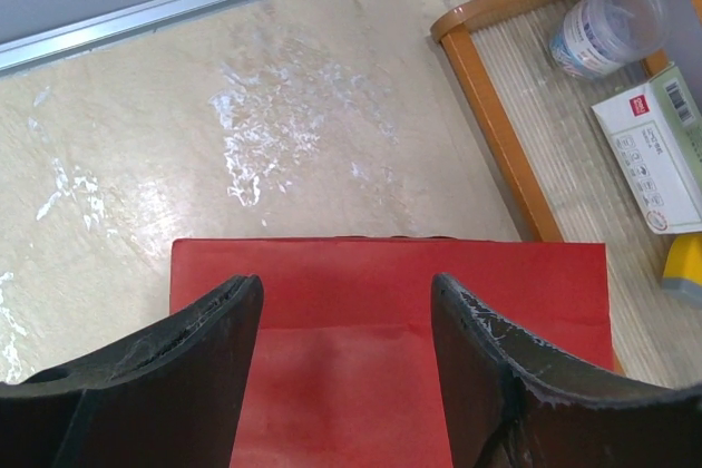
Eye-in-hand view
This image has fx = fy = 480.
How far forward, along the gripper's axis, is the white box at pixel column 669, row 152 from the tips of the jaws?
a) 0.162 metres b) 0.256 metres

a

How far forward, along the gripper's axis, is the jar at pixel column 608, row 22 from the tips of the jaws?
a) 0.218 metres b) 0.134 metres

a

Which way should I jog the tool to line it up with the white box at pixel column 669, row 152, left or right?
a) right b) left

a

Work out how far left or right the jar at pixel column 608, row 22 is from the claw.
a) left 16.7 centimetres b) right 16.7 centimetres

b

